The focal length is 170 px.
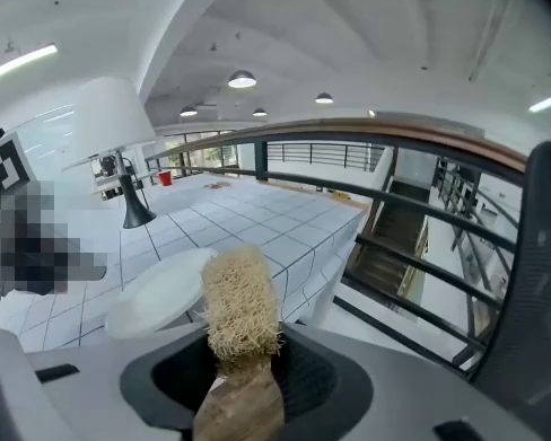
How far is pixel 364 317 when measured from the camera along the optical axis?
68.0cm

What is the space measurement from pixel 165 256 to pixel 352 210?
431 millimetres

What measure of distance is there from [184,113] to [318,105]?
435.6cm

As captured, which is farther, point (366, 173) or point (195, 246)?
point (366, 173)

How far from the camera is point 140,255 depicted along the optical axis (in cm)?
24.2

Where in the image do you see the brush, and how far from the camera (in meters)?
[241, 298], 0.089 meters

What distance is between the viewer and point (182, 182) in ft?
2.765

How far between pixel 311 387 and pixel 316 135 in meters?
0.698

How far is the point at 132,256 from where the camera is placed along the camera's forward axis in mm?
238

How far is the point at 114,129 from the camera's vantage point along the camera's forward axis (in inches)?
9.14

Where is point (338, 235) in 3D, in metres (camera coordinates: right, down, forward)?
(0.124, 0.027, 0.331)

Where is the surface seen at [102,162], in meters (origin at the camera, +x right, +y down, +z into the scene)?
(-4.559, -1.744, 3.152)

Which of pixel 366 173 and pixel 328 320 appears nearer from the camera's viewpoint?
pixel 328 320

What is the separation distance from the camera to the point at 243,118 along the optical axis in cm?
603.5

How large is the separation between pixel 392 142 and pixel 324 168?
20.260ft

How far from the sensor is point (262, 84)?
5.061 metres

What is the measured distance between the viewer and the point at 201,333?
0.075 metres

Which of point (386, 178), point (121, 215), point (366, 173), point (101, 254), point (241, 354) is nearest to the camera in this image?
point (241, 354)

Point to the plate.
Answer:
(160, 293)
